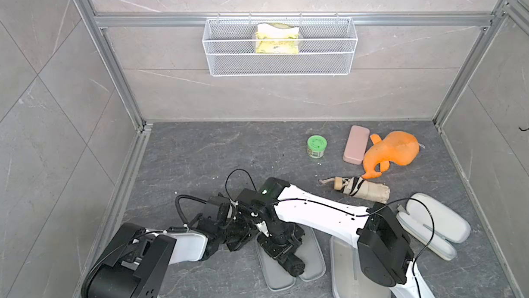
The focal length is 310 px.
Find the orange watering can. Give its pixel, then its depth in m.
(401, 147), 1.056 m
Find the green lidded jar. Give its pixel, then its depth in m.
(317, 144), 1.102 m
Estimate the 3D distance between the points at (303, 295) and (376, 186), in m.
0.401
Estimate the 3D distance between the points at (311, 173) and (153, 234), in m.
0.650
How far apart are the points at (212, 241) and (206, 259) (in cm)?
4.0
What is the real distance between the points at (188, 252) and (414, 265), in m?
0.425
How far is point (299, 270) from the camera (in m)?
0.810
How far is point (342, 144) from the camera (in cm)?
115.9
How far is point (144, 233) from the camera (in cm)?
52.7
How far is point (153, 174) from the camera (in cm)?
107.9
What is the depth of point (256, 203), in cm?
64.1
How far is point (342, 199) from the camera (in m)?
1.011
